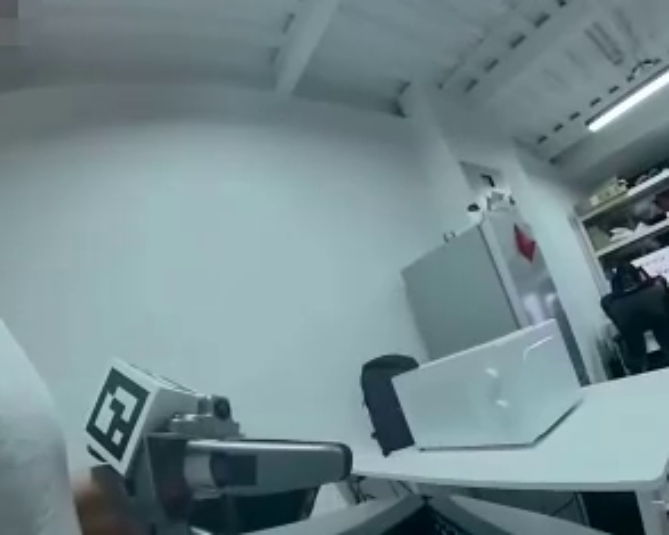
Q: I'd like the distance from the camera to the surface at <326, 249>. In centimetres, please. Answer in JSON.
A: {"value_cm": 169.7}
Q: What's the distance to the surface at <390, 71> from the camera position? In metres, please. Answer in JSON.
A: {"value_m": 2.343}
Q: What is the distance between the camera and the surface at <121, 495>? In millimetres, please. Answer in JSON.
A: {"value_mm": 197}
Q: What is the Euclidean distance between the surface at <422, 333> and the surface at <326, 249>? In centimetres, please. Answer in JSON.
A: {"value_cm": 62.0}
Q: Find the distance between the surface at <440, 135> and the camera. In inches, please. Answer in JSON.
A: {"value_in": 88.6}
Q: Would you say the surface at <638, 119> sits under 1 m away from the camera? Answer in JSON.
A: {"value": false}
